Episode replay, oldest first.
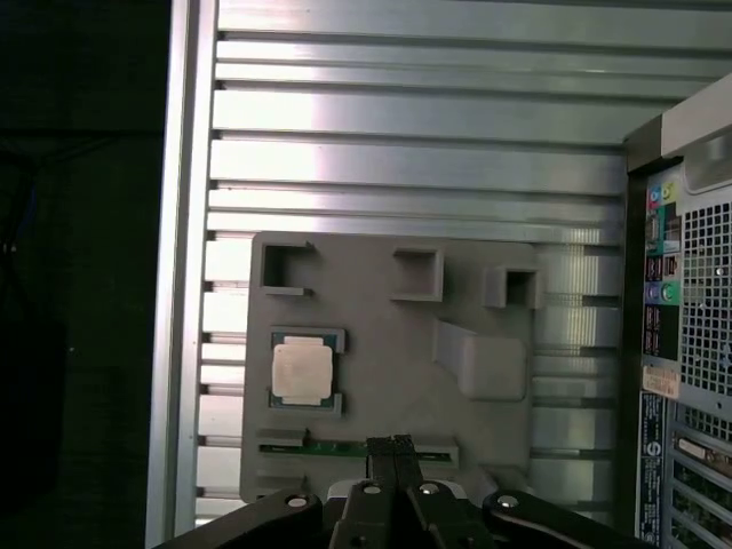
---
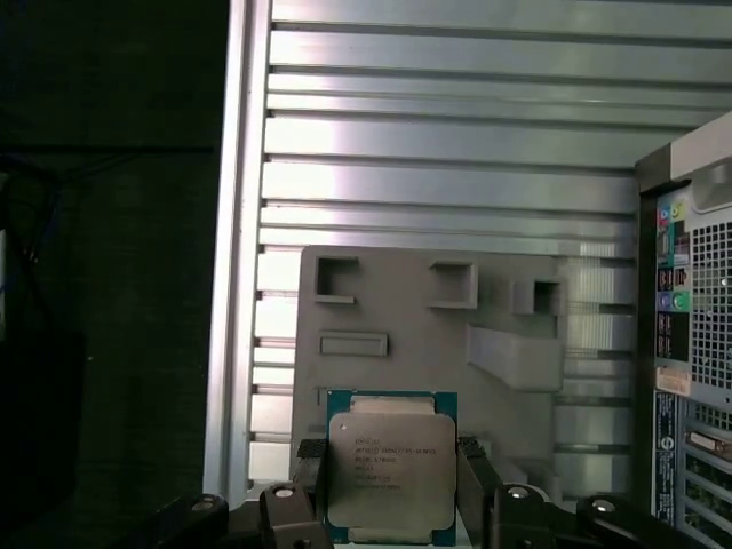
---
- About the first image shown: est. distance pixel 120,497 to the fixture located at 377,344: 118.1 cm
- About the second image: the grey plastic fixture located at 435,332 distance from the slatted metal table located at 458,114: 19.0 cm
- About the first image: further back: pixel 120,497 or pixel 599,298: pixel 120,497
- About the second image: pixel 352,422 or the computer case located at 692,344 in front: pixel 352,422
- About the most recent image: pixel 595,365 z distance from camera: 38.5 cm
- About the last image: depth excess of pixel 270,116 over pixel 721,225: 9.6 cm
